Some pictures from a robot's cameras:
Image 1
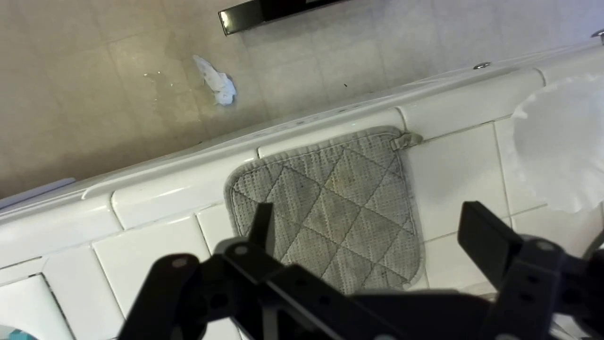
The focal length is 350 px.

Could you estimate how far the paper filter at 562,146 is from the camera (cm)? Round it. About 38 cm from the camera.
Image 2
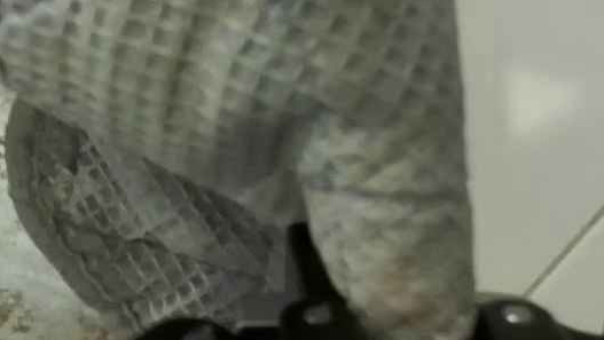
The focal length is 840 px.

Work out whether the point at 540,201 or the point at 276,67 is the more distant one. Farther: the point at 540,201
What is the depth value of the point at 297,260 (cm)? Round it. The camera is 14 cm from the point at 297,260.
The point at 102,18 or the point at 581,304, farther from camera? The point at 581,304 is further.
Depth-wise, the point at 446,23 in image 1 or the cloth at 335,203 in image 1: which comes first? The cloth at 335,203 in image 1 is in front.
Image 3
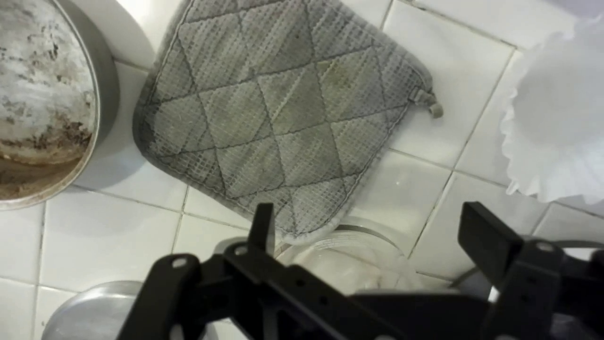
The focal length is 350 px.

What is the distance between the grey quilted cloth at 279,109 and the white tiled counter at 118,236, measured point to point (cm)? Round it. I'd say 19 cm.
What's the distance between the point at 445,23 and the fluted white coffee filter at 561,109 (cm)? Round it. About 13 cm apart.
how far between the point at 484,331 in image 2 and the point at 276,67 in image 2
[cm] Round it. Somewhere around 5 cm.
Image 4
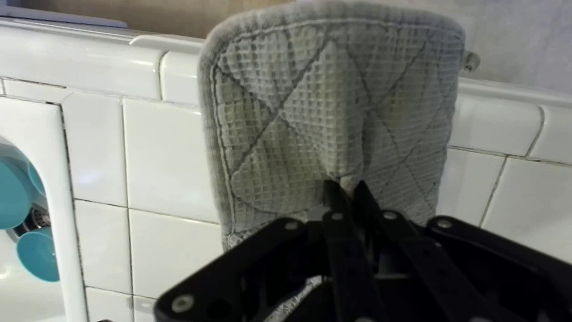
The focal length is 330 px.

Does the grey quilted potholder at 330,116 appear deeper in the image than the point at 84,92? No.
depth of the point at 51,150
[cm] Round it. The point at 51,150 sits about 32 cm away.
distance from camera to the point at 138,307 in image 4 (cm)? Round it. Depth: 37 cm.
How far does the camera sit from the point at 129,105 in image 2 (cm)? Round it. 12 cm, roughly.
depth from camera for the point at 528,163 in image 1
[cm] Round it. It's 38 cm away.
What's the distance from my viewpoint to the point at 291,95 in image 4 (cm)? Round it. 15 cm.
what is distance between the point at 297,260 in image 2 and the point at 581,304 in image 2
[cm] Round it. Roughly 18 cm.
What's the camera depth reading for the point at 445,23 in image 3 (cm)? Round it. Its depth is about 27 cm.
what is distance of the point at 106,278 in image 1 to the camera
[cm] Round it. Around 37 cm.
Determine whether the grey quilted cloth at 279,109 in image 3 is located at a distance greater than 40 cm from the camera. No.
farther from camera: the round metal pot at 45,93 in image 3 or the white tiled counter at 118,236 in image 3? The white tiled counter is further.
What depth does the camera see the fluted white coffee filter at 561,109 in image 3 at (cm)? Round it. 30 cm from the camera.
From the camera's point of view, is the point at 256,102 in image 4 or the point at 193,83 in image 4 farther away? The point at 193,83 in image 4 is farther.
